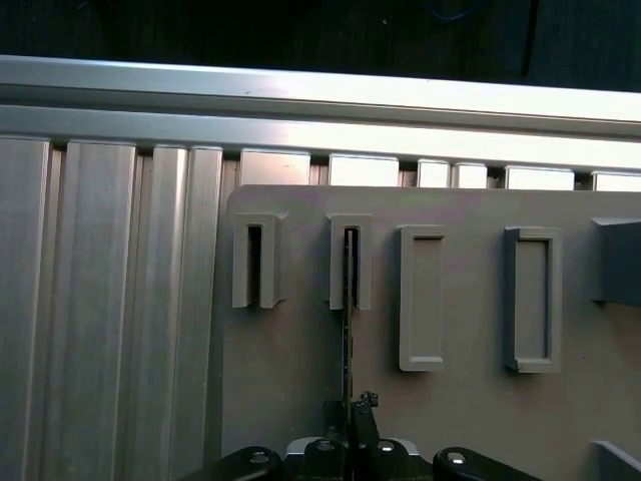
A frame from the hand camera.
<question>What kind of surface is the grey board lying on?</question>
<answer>A ridged metal surface</answer>
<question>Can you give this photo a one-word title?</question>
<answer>Slots</answer>
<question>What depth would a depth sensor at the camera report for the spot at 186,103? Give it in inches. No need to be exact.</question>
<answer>7</answer>
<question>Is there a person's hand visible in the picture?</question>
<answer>No, there isn't</answer>
